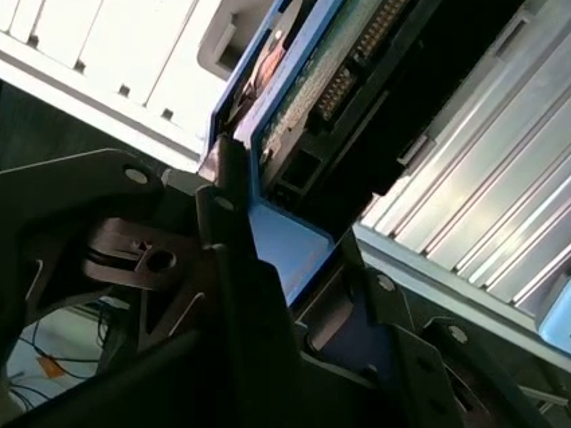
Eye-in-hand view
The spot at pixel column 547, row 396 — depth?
about 1.59 m
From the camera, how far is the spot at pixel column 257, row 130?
about 0.16 m
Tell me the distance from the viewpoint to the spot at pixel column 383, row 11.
about 0.12 m
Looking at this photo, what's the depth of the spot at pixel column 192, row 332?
about 0.09 m
